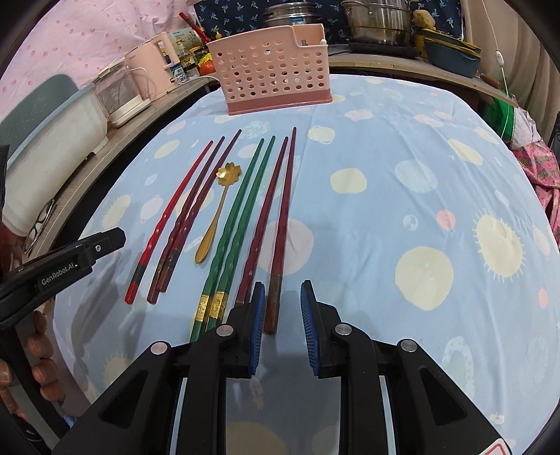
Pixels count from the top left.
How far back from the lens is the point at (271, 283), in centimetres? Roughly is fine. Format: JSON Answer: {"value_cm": 14}
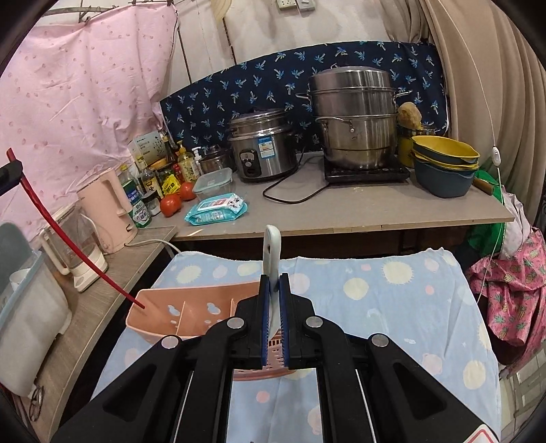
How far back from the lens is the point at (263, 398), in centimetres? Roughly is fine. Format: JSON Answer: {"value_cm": 22}
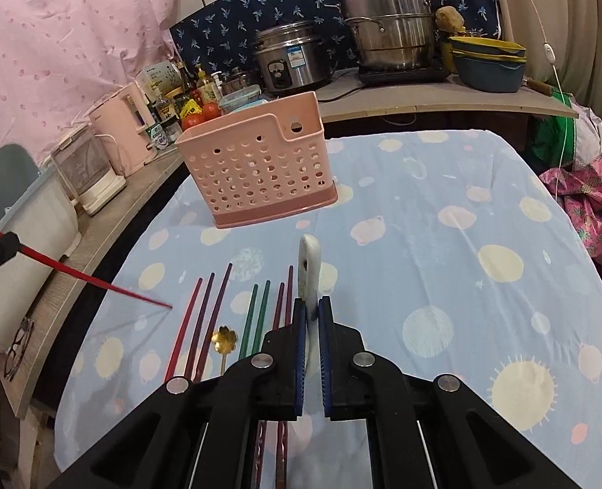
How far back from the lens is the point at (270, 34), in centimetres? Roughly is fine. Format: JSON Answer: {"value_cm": 70}
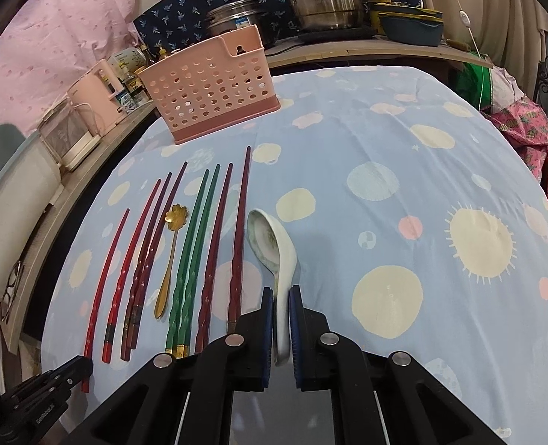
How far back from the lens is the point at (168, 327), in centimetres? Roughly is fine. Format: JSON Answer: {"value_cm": 16}
